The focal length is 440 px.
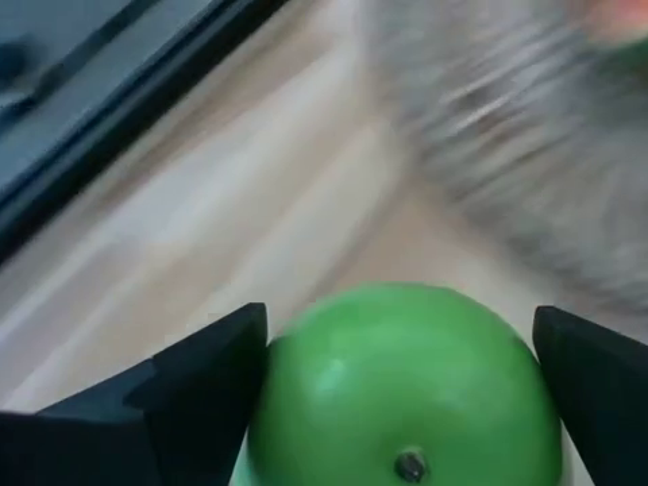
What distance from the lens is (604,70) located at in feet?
0.779

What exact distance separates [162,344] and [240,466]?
0.473ft

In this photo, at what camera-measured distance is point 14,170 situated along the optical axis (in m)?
0.256

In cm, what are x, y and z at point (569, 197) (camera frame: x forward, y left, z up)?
(21.7, -12.8, 2.4)

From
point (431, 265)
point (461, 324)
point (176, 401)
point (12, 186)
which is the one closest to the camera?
point (176, 401)

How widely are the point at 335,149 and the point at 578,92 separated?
14.2cm

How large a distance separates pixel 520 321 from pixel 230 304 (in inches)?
5.65

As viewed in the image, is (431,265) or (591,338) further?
(431,265)

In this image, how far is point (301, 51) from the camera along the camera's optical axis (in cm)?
27.5

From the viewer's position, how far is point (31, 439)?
4.2 centimetres

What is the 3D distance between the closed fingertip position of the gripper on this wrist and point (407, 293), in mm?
12

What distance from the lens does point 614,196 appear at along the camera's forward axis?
8.45 inches

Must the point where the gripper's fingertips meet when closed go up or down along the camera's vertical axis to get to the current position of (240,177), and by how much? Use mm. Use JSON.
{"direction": "up", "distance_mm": 57}

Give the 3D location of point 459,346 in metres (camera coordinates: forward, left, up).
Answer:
(0.086, -0.027, -0.021)

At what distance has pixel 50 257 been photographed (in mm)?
246

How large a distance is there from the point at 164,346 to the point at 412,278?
127 millimetres

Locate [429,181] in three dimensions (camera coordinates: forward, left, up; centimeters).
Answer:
(23.1, -5.7, 3.3)

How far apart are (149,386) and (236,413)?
0.025m

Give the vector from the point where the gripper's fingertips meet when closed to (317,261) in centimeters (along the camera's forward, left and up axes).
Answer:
(11.9, 2.3, 1.1)

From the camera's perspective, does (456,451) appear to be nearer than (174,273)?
Yes

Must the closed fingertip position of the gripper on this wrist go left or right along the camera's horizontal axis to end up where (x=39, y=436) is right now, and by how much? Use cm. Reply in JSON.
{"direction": "left", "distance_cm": 4.6}

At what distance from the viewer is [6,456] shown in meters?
0.040

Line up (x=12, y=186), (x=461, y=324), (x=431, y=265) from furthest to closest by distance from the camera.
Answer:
(x=12, y=186) > (x=431, y=265) > (x=461, y=324)

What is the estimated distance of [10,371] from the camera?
0.741ft

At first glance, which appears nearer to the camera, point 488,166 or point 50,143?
point 488,166

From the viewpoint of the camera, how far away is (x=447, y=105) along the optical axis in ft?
0.797

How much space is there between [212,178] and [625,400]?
223mm
